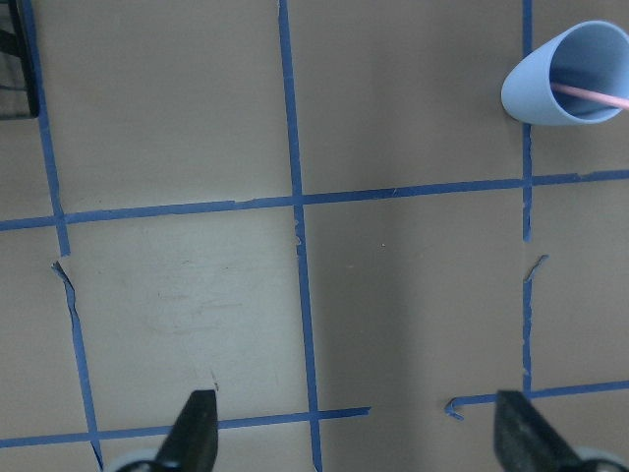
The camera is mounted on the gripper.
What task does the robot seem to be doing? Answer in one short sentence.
It may be picking up or moving objects on a taped surface, but the exact task isn't clear.

Distance of point (x=120, y=251) from the lens? A rough figure will do.
47 cm

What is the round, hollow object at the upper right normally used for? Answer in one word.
Drinking

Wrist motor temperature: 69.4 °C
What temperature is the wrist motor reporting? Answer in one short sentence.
The wrist motor is reporting 69.4 °C.

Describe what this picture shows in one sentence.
A gripper's dark fingertips reach over a grey surface marked with a grid of blue tape, with a pale blue cup lying on its side at the upper right with something pink in it, and part of a black object at the upper left.

